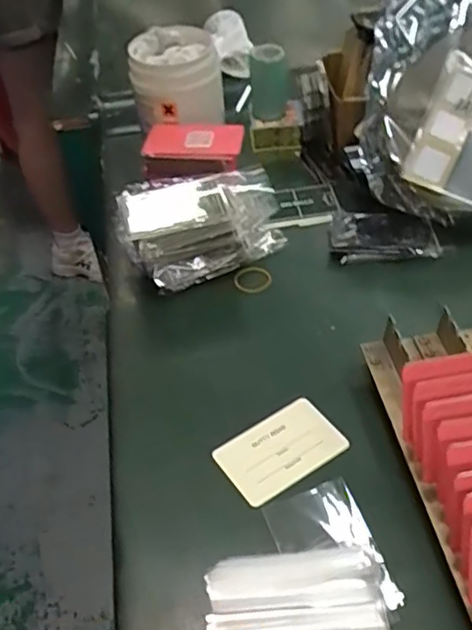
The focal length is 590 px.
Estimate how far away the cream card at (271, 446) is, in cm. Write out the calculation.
Endpoints: (231, 483), (328, 419)
Actual size ~ 8.2 cm
Size in pixels = sqrt((328 - 231)**2 + (483 - 419)**2) = 116 px
Distance = focal length * actual size / size in pixels = 590 * 8.2 / 116 = 41.7 cm
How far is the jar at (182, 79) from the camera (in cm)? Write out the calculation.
Endpoints: (175, 25), (175, 123)
Actual size ~ 10.7 cm
Size in pixels = 123 - 25 = 98 px
Distance = focal length * actual size / size in pixels = 590 * 10.7 / 98 = 64.4 cm
